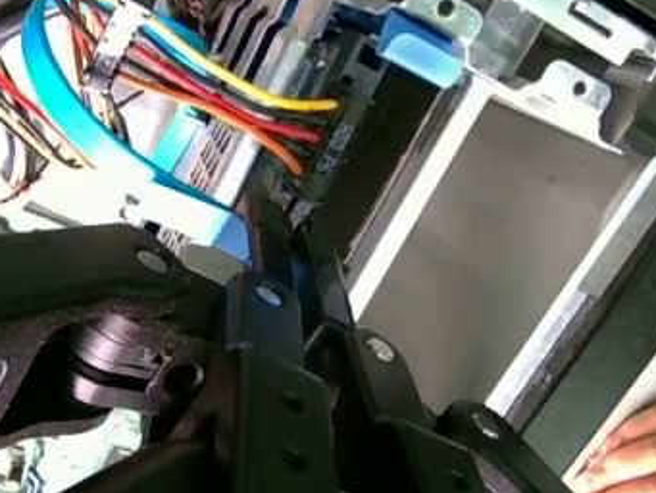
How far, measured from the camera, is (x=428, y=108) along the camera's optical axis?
6.74 inches

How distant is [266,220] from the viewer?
15.2 centimetres

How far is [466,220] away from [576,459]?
0.10 meters

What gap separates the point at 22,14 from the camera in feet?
0.72

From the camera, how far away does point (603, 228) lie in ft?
0.60

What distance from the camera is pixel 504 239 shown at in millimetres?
246

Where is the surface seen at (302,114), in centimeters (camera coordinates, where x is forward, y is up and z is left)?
(15.9, 2.7, 0.6)

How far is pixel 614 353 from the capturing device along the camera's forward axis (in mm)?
183

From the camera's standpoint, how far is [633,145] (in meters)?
0.17

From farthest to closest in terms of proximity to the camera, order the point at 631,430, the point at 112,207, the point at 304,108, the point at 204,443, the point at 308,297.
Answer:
the point at 631,430 > the point at 112,207 > the point at 304,108 > the point at 308,297 > the point at 204,443

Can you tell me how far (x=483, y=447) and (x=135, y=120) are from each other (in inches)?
8.08

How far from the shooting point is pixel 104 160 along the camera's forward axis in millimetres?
144

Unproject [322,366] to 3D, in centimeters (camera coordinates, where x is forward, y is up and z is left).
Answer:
(12.9, -2.0, 0.1)

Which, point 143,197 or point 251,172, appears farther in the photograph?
point 251,172

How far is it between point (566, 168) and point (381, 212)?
2.87 inches

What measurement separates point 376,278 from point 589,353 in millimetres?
52

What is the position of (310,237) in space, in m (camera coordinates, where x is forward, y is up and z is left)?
(0.153, 0.002, 0.004)

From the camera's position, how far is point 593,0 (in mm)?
156

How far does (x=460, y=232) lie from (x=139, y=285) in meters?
0.18

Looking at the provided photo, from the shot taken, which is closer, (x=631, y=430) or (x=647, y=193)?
(x=647, y=193)

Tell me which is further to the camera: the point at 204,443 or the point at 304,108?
the point at 304,108

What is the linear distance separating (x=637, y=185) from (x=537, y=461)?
0.261ft

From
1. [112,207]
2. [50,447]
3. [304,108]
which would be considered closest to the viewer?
[304,108]
